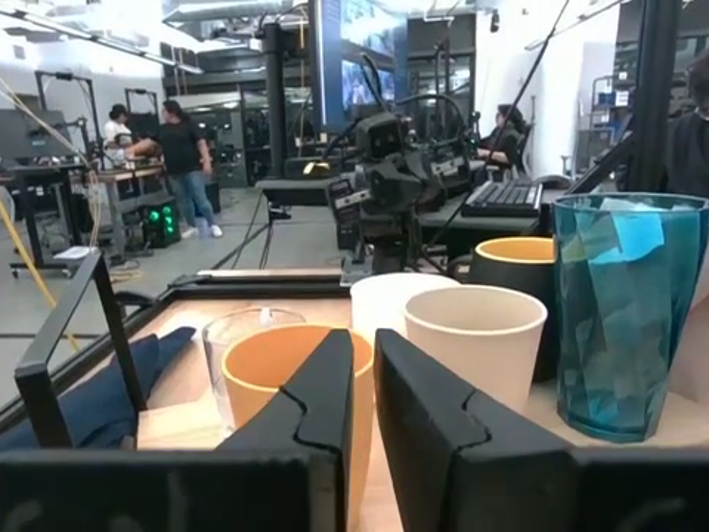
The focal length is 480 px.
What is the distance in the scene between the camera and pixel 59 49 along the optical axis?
16.935 ft

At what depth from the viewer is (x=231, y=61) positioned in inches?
229.33

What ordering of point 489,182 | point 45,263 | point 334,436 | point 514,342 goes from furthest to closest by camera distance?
point 45,263
point 489,182
point 514,342
point 334,436

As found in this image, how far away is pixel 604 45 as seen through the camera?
4936 millimetres

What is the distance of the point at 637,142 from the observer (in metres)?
0.707

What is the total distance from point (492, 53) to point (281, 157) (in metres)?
4.785

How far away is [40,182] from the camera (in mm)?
4307

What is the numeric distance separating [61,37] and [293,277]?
19.501ft

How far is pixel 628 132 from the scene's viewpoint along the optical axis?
0.711 m

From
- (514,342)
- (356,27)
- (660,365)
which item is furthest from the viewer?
(356,27)

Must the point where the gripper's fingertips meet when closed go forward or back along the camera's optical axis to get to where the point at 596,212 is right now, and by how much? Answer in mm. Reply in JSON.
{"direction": "forward", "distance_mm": 195}

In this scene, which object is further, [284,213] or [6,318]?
[6,318]

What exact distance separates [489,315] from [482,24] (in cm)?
572.0

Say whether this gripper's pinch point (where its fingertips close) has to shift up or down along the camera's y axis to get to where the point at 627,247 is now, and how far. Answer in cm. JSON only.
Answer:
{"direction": "up", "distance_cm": 3.1}

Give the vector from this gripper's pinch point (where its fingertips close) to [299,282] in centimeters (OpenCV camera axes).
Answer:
(-10.1, 1.0, 73.1)

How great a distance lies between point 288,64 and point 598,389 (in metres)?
1.178

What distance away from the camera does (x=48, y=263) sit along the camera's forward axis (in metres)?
4.371

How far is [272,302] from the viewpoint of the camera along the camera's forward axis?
0.776m

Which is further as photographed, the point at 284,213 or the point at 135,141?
the point at 135,141

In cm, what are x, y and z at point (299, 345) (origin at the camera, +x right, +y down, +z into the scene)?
(-3.3, 4.7, 28.2)

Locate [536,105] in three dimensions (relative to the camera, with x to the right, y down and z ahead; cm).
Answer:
(195.8, -173.1, 531.6)

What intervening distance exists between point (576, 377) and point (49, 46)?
644.3cm

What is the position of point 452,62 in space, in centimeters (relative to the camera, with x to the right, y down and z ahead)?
(108.0, -225.7, 541.2)

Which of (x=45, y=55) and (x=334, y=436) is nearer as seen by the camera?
(x=334, y=436)

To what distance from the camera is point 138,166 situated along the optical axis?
5.231 meters

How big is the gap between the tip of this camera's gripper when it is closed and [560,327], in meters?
0.289

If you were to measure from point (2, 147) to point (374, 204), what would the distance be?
4.976m
